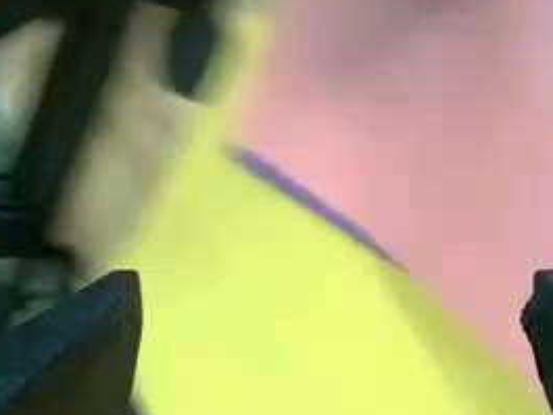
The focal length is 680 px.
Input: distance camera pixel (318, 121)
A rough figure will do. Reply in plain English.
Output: Somewhere near 32 centimeters.
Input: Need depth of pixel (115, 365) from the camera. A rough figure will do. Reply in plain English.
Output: Close to 9 centimeters.
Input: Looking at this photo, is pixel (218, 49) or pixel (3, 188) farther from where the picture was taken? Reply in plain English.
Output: It would be pixel (3, 188).
